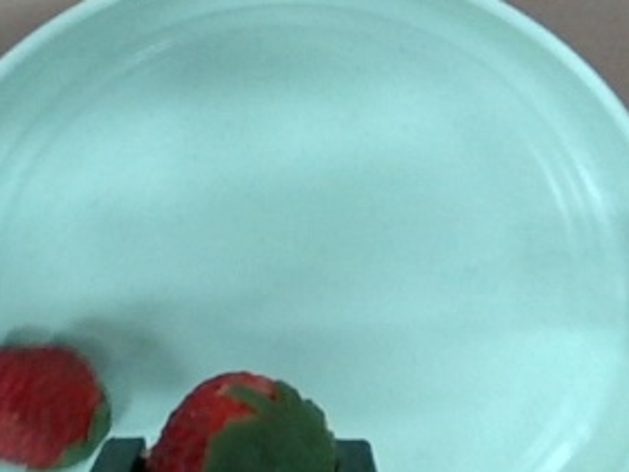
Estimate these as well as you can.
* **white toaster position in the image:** no white toaster in view
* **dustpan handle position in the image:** not in frame
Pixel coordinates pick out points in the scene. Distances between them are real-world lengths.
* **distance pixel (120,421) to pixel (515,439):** 11.2cm
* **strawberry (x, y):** (243,470)
